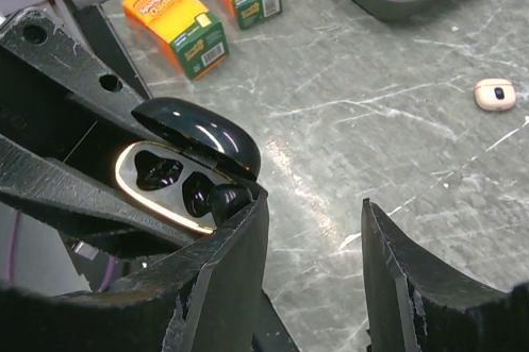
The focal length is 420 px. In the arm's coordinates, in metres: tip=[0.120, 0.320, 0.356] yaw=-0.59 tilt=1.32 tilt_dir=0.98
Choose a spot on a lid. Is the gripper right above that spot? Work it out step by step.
Lid: at (187, 124)
Where the gripper would land: (323, 309)
Offset right in the image ≈ -0.044 m
Offset up in the image ≈ 0.026 m
Image right, in the arm's axes = (cos(yaw), sin(yaw)) = (cos(-0.59), sin(-0.59)) = (0.831, -0.556)
Image up, in the arm's axes = (-sin(yaw), cos(yaw)) = (0.556, 0.831)
Move = offset right × image right + offset up × image up = -0.044 × (0.831, -0.556) + 0.026 × (0.556, 0.831) = (-0.022, 0.046) m
Target = tip + move = (0.120, 0.320) + (-0.022, 0.046) = (0.098, 0.366) m
Length of the move = √((-0.022)² + 0.046²) = 0.051 m
Lined up (within 0.02 m)? 0.051 ≥ 0.02, so no
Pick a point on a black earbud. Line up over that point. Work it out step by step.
Black earbud: at (160, 172)
Where the gripper would land: (323, 309)
Offset right in the image ≈ -0.059 m
Offset up in the image ≈ 0.017 m
Image right, in the arm's axes = (cos(yaw), sin(yaw)) = (cos(-0.59), sin(-0.59)) = (0.831, -0.556)
Image up, in the arm's axes = (-sin(yaw), cos(yaw)) = (0.556, 0.831)
Move = offset right × image right + offset up × image up = -0.059 × (0.831, -0.556) + 0.017 × (0.556, 0.831) = (-0.040, 0.047) m
Target = tip + move = (0.120, 0.320) + (-0.040, 0.047) = (0.080, 0.367) m
Length of the move = √((-0.040)² + 0.047²) = 0.062 m
Already lined up (within 0.02 m)? 0.062 ≥ 0.02, so no
